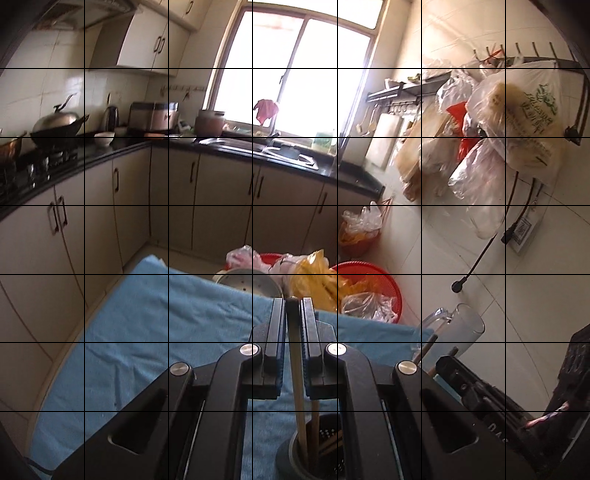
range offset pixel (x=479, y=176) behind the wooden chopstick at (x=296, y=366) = 30 cm
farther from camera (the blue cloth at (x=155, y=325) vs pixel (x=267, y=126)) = pixel (x=267, y=126)
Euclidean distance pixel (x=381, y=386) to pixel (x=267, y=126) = 185 cm
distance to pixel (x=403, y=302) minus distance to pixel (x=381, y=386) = 75 cm
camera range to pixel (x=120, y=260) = 111 cm
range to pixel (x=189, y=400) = 6 cm
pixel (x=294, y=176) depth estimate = 122 cm
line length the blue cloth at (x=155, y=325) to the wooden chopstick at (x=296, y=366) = 30 cm
